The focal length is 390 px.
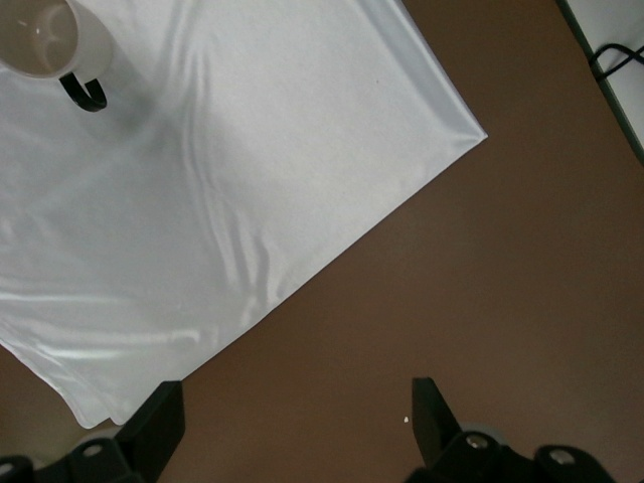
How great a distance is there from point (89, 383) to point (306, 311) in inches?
13.08

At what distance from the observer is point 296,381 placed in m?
0.60

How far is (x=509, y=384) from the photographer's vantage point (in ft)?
2.12

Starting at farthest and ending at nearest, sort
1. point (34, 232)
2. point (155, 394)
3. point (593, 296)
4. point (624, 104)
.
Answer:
point (593, 296), point (624, 104), point (34, 232), point (155, 394)

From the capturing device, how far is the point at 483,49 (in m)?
0.51

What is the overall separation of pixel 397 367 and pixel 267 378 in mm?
205

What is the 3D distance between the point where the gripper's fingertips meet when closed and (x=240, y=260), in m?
0.39

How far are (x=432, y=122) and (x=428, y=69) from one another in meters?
0.07

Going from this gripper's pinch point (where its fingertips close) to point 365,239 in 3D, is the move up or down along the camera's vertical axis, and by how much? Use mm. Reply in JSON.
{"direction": "up", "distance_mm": 64}

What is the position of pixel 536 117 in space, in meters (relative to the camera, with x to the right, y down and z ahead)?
(0.295, -0.175, 0.537)

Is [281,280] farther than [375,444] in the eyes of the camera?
No

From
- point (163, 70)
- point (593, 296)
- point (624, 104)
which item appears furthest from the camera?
point (593, 296)

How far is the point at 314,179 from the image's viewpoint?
1.719 ft

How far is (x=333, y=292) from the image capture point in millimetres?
570

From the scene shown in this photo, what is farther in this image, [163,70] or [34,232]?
[34,232]

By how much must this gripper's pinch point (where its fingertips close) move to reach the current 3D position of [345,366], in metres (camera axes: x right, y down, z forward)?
(0.044, 0.132, 0.440)

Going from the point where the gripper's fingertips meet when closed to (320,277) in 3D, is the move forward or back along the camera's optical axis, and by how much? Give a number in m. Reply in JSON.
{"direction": "forward", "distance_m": 0.398}

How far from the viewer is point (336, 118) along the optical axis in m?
0.51

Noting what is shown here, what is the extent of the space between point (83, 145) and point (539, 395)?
31.18 inches

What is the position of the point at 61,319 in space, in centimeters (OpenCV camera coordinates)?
(-36.3, 10.6, 53.3)

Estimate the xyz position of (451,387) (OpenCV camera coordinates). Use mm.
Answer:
(208, 238, 636)

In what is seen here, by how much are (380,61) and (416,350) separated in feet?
1.39

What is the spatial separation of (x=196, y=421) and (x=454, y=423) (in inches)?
22.95

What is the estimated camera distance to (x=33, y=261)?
510mm

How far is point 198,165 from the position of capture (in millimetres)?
503

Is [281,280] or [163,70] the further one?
[281,280]

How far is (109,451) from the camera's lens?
0.10 m
